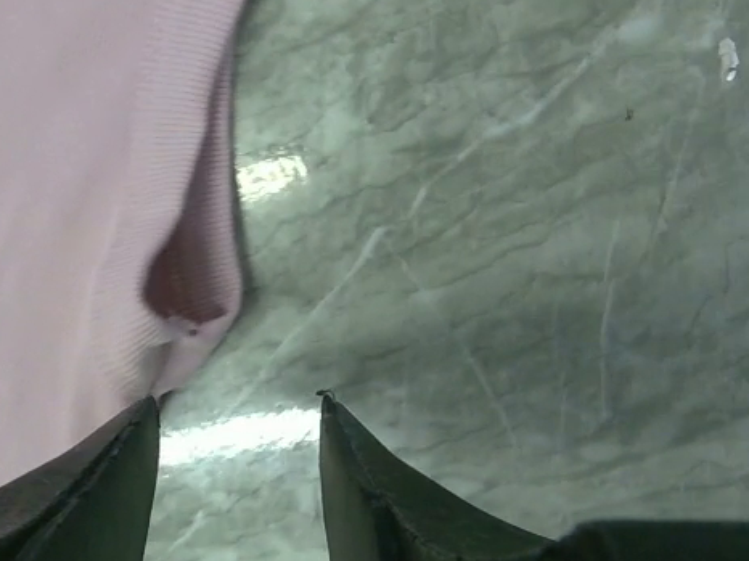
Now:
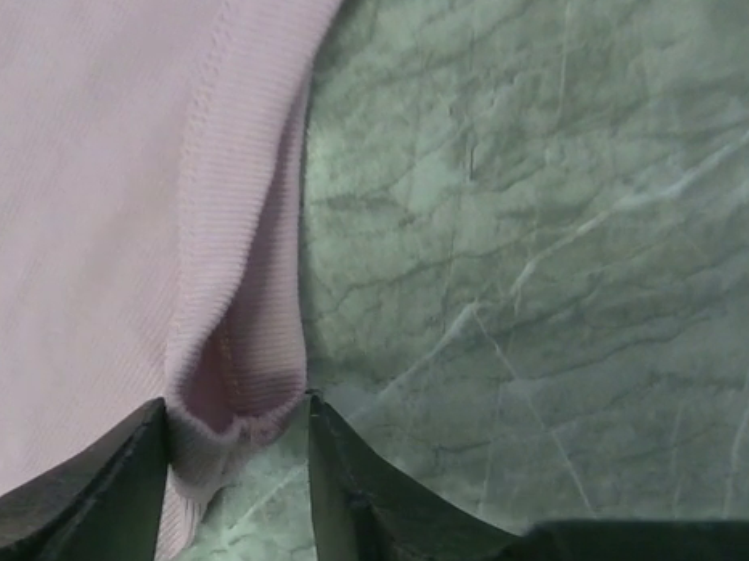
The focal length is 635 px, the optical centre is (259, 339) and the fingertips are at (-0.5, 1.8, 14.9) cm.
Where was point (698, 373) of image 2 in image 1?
[566, 270]
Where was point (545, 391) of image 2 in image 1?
[446, 298]
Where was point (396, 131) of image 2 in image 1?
[306, 88]
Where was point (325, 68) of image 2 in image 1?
[246, 41]
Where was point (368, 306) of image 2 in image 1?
[296, 238]
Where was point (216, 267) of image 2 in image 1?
[162, 212]
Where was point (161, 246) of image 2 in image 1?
[118, 199]
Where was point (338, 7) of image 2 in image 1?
out of view
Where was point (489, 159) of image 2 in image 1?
[382, 105]
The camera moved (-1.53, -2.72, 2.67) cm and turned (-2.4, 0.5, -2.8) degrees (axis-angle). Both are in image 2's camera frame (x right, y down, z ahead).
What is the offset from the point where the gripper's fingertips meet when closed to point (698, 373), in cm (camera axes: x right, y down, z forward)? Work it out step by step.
In image 1: (566, 270)
Lens distortion: small
With the camera's turn undone = (566, 270) rotated by (2.4, -0.5, 2.8) degrees = (564, 258)
Disparity in x = 564 − 698 = -134 px
Pixels from centre = 564 − 259 = 305 px
Depth = (focal length × move right − pixels from centre × move ahead) ÷ disparity = (635 × (-1.53) − 305 × 2.67) ÷ (-134) = (-971.55 − 814.35) ÷ (-134) = -1785.9 ÷ (-134) = 13.3 cm
Right of the camera = (x − centre x) × depth ÷ focal length = (698 − 259) × 13.3 ÷ 635 = 9.2 cm
Down from the camera = (y − centre y) × depth ÷ focal length = (373 − 339) × 13.3 ÷ 635 = 0.7 cm
From the fingertips = (right, down, depth) − fingertips = (9.2, 0.7, 13.3) − (-0.5, 1.8, 14.9) = (9.7, -1.1, -1.6) cm
Is that point where the fingertips would close? no
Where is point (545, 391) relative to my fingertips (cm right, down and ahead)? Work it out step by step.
In image 1: (446, 298)
Lens distortion: small
With the camera's turn undone = (446, 298) rotated by (2.4, -0.5, 2.8) degrees = (443, 280)
Disparity in y = 280 − 391 = -111 px
Pixels from centre = 280 − 339 = -59 px
Depth = (focal length × move down − pixels from centre × move ahead) ÷ disparity = (635 × (-2.72) − (-59) × 2.67) ÷ (-111) = (-1727.2 − (-157.53)) ÷ (-111) = -1569.67 ÷ (-111) = 14.1 cm
Right of the camera = (x − centre x) × depth ÷ focal length = (545 − 259) × 14.1 ÷ 635 = 6.4 cm
Down from the camera = (y − centre y) × depth ÷ focal length = (391 − 339) × 14.1 ÷ 635 = 1.2 cm
From the fingertips = (right, down, depth) − fingertips = (6.4, 1.2, 14.1) − (-0.5, 1.8, 14.9) = (6.9, -0.6, -0.8) cm
Is that point where the fingertips would close? no
